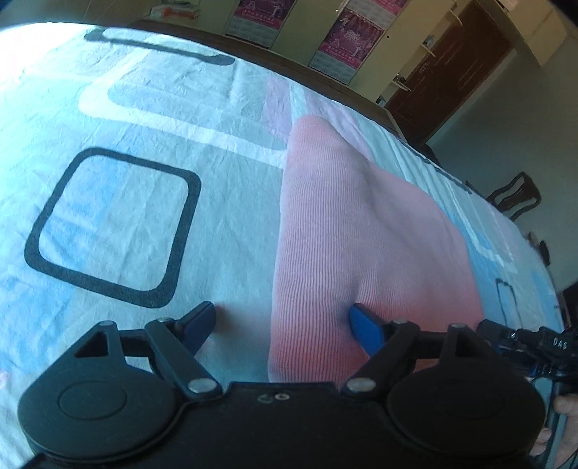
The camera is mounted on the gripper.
Prompt: How far back from the lens is the bed sheet at (152, 108)?
a) 0.03 metres
b) 0.21 metres
c) 0.06 metres
d) 0.11 metres
Response: b

Prompt: Give me the range from the camera to the black rounded square at (112, 227).
a) 0.14 metres
b) 0.25 metres
Response: a

Prompt: please estimate depth for point (441, 75)
a) 2.23 metres
b) 1.50 metres
Response: a

Prompt: Next, the distance between point (441, 75) and point (374, 159).
a) 3.14 metres
b) 1.52 metres
Response: a

Prompt: If you stretched a string from the bed sheet at (152, 108) straight to the brown door at (448, 69), how long would it be?
a) 5.04 metres
b) 3.37 metres
c) 7.55 metres
Response: b

Prompt: If I'm looking through this camera, how far away is the brown door at (448, 69)?
a) 5.16 metres
b) 2.14 metres
c) 3.32 metres
d) 1.38 metres
Response: b

